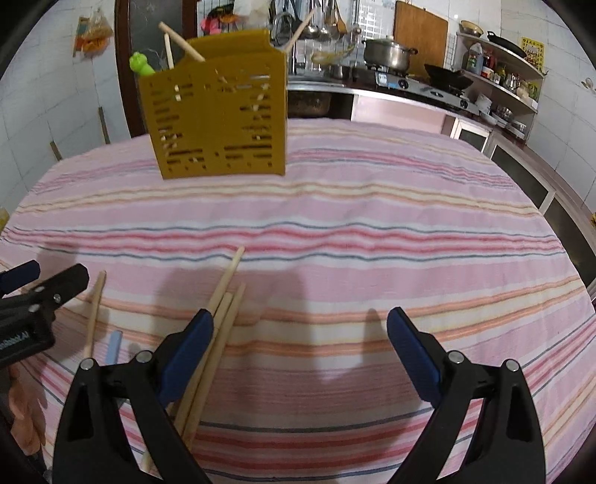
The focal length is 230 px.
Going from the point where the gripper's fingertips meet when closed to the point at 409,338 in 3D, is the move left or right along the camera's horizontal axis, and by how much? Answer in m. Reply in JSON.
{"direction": "right", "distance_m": 0.047}

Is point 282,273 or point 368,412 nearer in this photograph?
point 368,412

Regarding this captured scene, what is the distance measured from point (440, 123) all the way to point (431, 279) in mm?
1238

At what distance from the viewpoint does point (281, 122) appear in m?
0.199

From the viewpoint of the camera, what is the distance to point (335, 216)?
18.7 cm

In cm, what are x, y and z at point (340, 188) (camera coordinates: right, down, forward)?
(4.0, -5.5, 21.6)

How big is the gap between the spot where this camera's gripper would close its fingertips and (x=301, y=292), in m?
0.013

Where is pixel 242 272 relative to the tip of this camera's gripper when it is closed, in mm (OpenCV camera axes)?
(-38, -18, 19)

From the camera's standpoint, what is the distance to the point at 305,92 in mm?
847

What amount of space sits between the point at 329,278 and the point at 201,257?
9.1 centimetres

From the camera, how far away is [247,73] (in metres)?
0.159

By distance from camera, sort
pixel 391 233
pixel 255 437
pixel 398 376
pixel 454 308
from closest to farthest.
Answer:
pixel 255 437, pixel 398 376, pixel 454 308, pixel 391 233

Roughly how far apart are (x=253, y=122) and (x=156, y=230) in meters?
0.136

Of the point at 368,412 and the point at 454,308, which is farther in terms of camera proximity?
the point at 454,308

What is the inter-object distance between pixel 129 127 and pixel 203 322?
1.881m

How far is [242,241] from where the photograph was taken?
16.6 centimetres

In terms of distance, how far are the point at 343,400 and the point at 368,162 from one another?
24.9 centimetres

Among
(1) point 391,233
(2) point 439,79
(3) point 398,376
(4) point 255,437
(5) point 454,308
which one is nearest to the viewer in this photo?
(4) point 255,437

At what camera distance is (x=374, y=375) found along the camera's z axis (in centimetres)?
10.5

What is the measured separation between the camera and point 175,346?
2.99 inches

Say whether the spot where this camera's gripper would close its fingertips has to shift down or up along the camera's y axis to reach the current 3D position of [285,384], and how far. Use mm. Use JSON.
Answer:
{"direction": "down", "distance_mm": 35}

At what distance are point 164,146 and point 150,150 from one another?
126mm

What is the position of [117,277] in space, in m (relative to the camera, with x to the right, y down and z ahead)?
(-0.142, 0.026, 0.138)

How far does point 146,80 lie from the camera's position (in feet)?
0.476

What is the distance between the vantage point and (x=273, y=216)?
0.605ft

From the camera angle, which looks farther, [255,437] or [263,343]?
[263,343]

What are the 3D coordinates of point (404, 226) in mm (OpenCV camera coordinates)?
(91, -16, 183)
